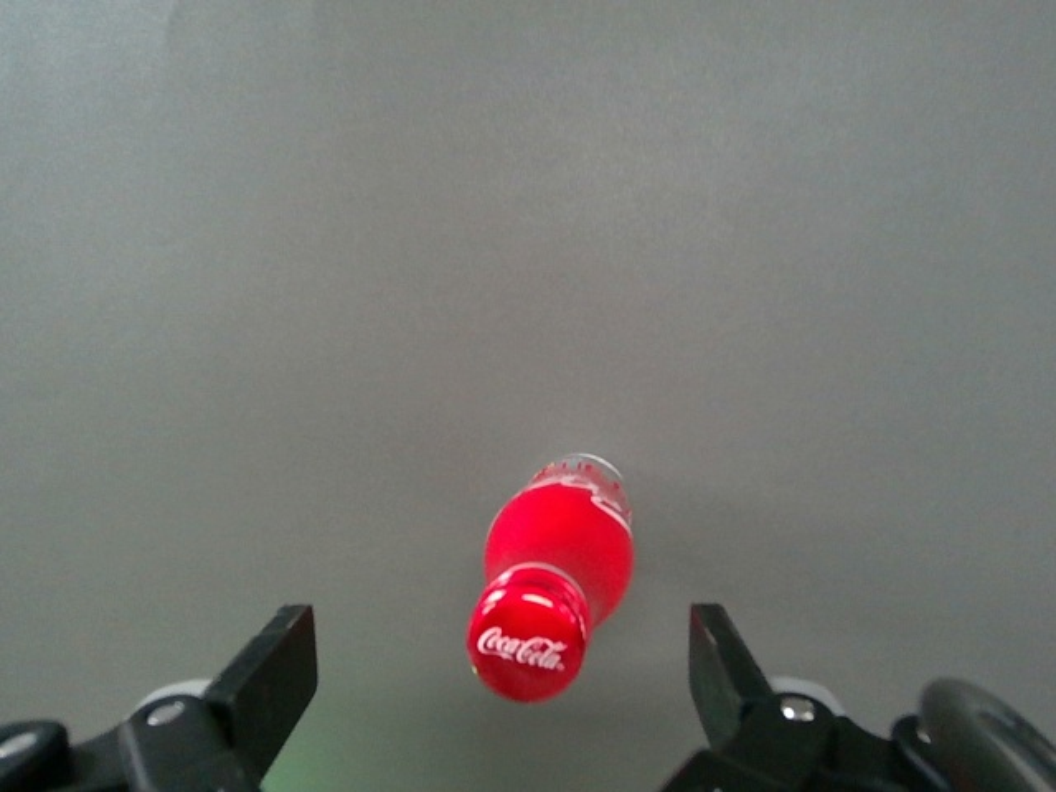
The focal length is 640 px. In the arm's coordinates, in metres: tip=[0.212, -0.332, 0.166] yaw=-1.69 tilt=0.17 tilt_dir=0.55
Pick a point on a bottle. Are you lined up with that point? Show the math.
Bottle: pixel (558, 548)
Spot straight below the gripper: (495, 615)
Offset right in the picture ≈ 0.012 m
Offset up in the picture ≈ 0.008 m
Picture right, in the arm's axes = (cos(yaw), sin(yaw)) = (cos(-1.69), sin(-1.69)) = (-0.119, -0.993)
Picture up, in the arm's axes = (-sin(yaw), cos(yaw)) = (0.993, -0.119)
Move = offset right × picture right + offset up × picture up = 0.012 × (-0.119, -0.993) + 0.008 × (0.993, -0.119) = (0.007, -0.013) m
Goal = tip + move = (0.212, -0.332) + (0.007, -0.013) = (0.219, -0.345) m
Length of the move = √(0.007² + (-0.013)²) = 0.015 m
Lined up (within 0.02 m)? 0.015 < 0.02, so yes
